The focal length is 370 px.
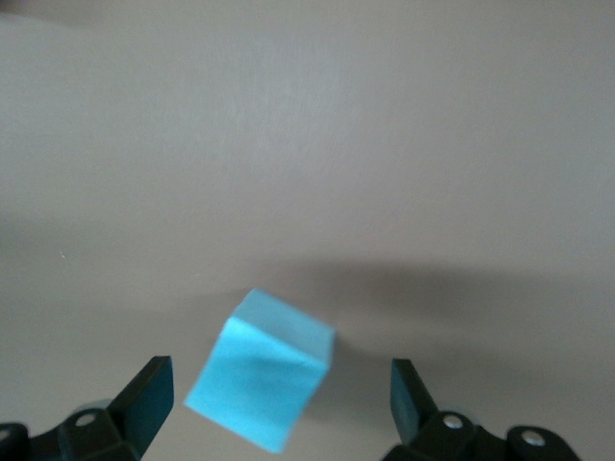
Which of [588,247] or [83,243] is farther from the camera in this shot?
[83,243]

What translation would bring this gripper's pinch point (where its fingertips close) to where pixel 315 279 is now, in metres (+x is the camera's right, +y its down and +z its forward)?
(0.015, -0.027, 0.095)

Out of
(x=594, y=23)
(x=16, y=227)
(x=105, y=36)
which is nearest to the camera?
(x=594, y=23)

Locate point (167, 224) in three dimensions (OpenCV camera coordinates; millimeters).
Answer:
(-102, -6, 267)

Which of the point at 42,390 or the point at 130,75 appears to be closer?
the point at 130,75

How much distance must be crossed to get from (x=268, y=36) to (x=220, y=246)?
14.7 centimetres

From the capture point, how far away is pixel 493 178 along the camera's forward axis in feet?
0.782

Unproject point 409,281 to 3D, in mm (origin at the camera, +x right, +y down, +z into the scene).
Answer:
(67, 34, 251)

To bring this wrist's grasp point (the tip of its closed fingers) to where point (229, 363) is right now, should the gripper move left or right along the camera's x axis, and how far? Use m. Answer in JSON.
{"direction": "left", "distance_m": 0.034}

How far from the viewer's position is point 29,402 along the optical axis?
29.4 cm

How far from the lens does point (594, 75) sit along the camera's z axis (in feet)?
0.741

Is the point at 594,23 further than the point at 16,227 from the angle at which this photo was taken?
No

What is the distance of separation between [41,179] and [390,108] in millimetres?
259

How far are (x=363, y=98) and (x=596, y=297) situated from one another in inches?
7.80

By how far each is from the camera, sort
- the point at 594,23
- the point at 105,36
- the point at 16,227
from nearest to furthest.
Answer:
1. the point at 594,23
2. the point at 105,36
3. the point at 16,227

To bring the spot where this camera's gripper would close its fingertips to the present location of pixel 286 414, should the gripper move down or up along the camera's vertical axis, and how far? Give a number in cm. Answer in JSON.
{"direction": "down", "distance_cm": 4.2}

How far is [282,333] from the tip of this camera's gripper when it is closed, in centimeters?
6.0

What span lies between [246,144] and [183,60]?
0.239 feet

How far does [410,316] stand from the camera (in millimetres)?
253

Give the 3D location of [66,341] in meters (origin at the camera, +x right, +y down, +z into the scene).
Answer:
(-0.188, 0.085, 0.285)

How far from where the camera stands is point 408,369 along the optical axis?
0.136 meters

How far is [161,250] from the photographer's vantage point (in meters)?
0.269

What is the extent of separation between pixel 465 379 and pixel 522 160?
0.493ft

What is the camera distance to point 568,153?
0.232 meters

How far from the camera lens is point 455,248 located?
24.5 cm

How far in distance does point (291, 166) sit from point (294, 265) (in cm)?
6.8

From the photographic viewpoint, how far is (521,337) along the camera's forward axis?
24.6cm
